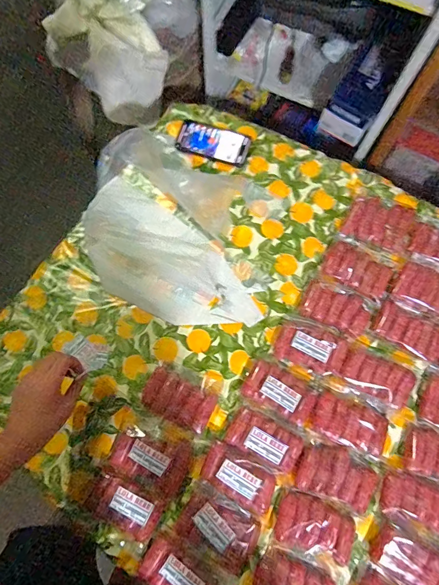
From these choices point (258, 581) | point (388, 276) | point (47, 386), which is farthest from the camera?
point (388, 276)

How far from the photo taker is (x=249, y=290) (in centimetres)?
76.5

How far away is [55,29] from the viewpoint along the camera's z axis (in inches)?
38.89

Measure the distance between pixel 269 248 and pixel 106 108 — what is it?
0.648 m

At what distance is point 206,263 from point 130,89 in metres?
0.593

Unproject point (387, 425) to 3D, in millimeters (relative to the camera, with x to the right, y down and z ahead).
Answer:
(302, 238, 673)

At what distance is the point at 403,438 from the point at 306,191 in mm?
524

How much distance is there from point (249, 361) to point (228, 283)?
161 mm

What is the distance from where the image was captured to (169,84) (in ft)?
3.583

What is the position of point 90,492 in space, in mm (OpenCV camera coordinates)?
(-225, 350, 656)

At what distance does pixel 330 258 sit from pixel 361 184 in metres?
0.191

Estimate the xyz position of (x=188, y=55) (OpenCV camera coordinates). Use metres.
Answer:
(-0.088, -0.668, 1.058)

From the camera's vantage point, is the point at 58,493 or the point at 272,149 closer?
the point at 58,493

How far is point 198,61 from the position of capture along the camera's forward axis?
3.562 ft

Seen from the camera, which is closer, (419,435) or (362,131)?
(419,435)

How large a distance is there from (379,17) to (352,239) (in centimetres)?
55.2

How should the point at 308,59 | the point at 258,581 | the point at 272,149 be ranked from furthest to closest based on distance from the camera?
the point at 308,59 → the point at 272,149 → the point at 258,581

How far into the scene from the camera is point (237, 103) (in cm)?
118.4

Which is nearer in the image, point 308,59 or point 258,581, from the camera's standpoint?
point 258,581

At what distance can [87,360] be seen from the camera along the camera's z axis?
2.370 feet

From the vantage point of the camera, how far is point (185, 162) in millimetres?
822

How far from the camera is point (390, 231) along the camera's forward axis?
0.772 metres

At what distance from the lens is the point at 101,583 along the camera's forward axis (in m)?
0.700
